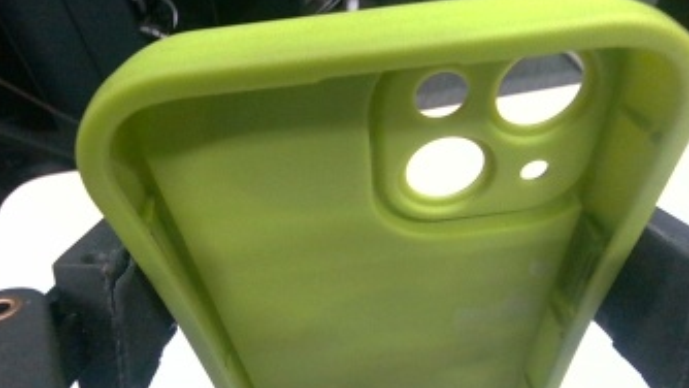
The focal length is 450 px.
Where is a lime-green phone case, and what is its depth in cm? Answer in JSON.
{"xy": [397, 221], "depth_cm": 7.6}
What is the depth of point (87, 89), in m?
1.076
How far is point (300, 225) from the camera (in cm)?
7.4
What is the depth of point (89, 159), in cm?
5.6
